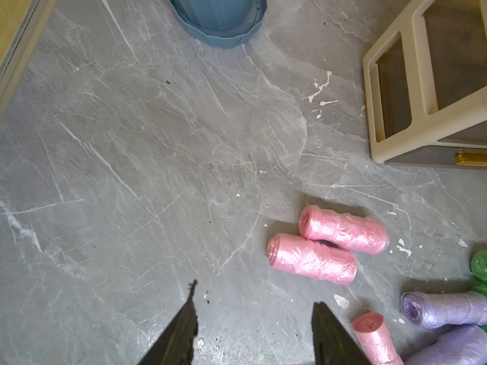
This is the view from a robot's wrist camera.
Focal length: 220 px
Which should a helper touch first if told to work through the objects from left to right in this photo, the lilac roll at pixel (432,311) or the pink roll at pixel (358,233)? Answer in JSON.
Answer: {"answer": "the pink roll"}
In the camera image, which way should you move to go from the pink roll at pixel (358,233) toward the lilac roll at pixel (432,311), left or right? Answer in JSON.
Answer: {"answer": "right"}
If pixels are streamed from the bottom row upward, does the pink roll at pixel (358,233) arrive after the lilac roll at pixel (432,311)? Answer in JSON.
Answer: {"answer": "yes"}
